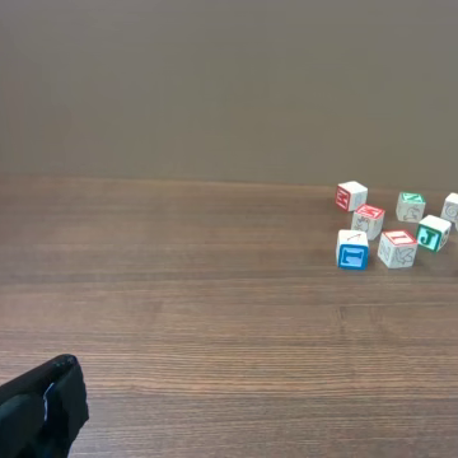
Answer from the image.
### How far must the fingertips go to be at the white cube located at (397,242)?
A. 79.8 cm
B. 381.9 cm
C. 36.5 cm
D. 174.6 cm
C.

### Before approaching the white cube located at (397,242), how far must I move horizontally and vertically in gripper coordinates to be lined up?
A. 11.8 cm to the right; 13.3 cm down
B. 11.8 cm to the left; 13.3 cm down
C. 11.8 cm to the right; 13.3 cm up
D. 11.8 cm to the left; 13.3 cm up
A.

